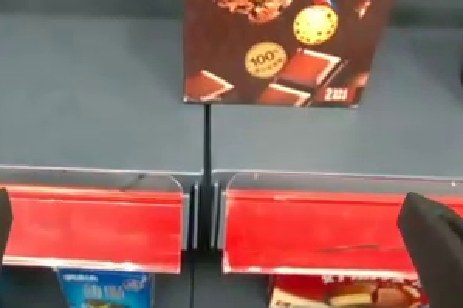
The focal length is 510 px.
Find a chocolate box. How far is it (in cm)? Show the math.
Location: (287, 0)
Endpoints: (185, 25), (384, 25)
Apparent span = 384 − 185 = 199 px
True span ≈ 9.1 cm
Distance = focal length × true span / apparent span = 510 × 9.1 / 199 = 23.3 cm
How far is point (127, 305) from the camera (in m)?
0.597
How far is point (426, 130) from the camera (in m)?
0.251
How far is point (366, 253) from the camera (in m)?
0.239
